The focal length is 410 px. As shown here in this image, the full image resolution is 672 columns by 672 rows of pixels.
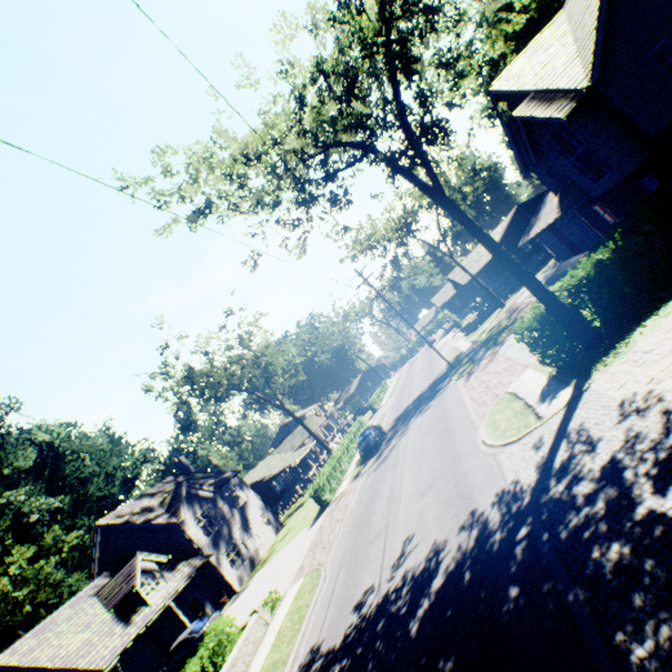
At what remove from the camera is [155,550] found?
109 ft

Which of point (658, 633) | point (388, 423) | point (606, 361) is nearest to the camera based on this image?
point (658, 633)

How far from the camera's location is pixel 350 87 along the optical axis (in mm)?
16649

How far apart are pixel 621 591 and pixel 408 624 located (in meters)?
5.39

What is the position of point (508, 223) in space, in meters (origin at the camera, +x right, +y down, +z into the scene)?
(20.18, -13.07, 46.68)

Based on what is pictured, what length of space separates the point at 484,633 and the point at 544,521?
246cm

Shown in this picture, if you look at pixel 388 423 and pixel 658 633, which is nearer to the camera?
pixel 658 633

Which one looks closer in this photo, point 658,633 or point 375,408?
point 658,633

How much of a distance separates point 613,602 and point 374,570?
929 cm

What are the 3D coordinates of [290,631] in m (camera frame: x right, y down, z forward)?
(-1.57, 10.63, 15.25)

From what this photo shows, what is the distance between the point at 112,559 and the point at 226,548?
8.72 metres

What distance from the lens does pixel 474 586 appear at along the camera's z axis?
8673mm

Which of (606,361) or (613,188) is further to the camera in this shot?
(613,188)

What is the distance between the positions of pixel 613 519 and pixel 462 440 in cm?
1044

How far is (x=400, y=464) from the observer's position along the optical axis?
2258 centimetres

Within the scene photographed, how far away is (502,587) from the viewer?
7916mm

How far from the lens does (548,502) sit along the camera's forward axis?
28.9 ft

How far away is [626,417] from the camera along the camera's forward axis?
9000 millimetres

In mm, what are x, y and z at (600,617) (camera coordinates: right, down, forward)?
(3729, 3943, 5722)

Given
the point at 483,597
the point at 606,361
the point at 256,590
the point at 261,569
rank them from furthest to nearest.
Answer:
the point at 261,569 > the point at 256,590 > the point at 606,361 > the point at 483,597

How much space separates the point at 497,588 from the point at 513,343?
18.3m

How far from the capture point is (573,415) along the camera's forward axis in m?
11.0

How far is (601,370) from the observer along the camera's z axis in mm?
11872
